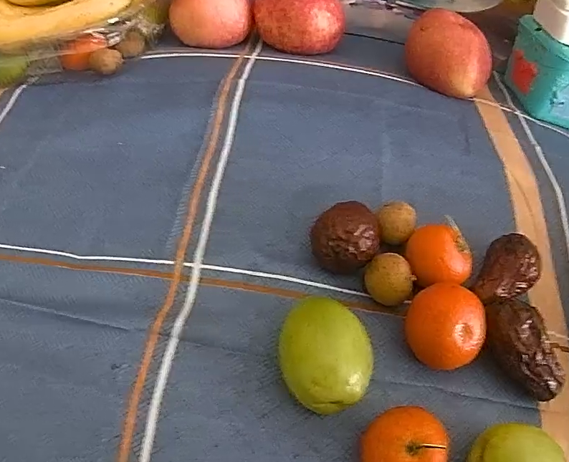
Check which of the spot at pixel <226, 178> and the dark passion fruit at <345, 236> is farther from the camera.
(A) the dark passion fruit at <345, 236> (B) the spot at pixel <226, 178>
B
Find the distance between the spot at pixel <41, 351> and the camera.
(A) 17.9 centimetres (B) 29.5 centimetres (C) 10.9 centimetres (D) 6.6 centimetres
A
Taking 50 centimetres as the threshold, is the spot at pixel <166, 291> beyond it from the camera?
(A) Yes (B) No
B
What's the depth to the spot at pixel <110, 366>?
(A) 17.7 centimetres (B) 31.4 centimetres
A
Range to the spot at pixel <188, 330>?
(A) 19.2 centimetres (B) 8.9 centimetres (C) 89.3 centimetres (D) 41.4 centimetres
A
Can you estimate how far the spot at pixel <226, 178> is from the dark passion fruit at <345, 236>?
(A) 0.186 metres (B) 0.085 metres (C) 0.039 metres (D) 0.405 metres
B
